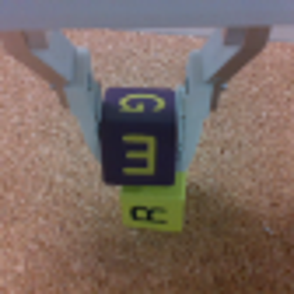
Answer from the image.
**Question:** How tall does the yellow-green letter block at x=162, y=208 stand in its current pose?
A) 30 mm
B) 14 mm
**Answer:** A

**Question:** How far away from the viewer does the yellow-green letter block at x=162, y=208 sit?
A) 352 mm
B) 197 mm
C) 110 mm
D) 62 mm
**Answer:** B

